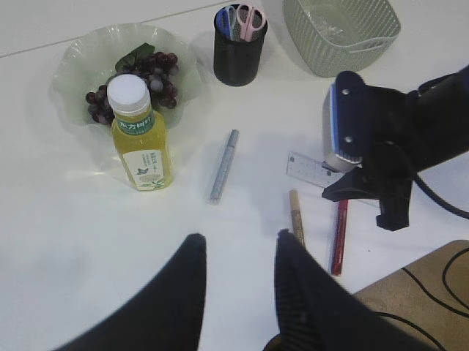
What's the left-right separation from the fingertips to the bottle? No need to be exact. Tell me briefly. 0.11 m to the left, more or less.
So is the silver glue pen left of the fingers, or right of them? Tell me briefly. Hmm, left.
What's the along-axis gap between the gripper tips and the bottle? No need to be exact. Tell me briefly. Something like 0.28 m.
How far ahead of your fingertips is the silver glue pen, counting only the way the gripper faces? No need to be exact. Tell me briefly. 0.40 m in the pointing direction.
